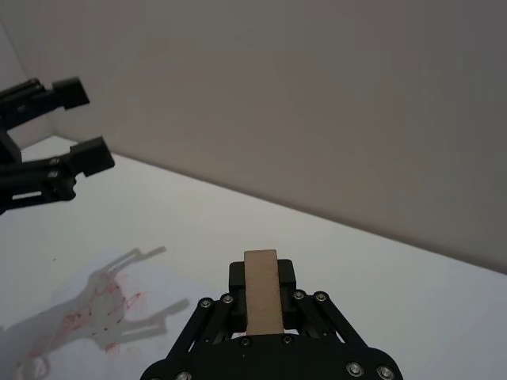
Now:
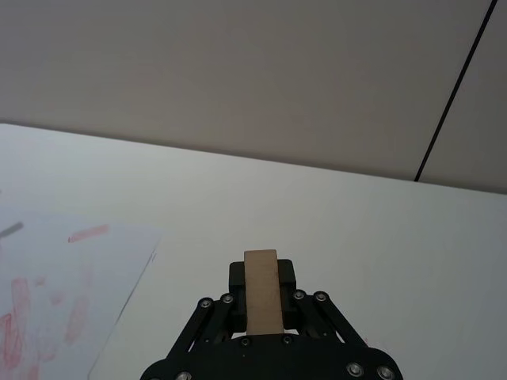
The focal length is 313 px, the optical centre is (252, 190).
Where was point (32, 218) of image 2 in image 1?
[194, 293]
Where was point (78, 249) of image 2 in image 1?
hidden
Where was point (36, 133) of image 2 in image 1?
[197, 184]
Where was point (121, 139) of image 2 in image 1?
[283, 203]
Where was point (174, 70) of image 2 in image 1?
[378, 142]
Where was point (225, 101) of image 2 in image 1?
[438, 187]
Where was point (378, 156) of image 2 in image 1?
out of view
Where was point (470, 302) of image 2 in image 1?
out of view
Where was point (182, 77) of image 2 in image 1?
[386, 151]
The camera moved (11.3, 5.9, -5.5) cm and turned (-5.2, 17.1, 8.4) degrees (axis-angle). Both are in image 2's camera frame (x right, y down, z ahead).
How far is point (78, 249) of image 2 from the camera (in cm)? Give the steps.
In image 1: hidden, so can't triangulate
Depth ≈ 31.7 cm
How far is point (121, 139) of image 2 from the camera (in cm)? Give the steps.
In image 1: (283, 203)
Lens distortion: small
With the camera's turn undone = (283, 203) rotated by (5.2, -17.1, -8.4) degrees = (188, 177)
Shift in x = 188 − 121 = 67 px
Pixels from centre = 188 − 252 = -64 px
Depth = (focal length × move right − pixels from centre × move ahead) ÷ shift = (313 × 11.3 − (-64) × (-5.5)) ÷ 67 = (3536.9 − 352) ÷ 67 = 3184.9 ÷ 67 = 47.5 cm
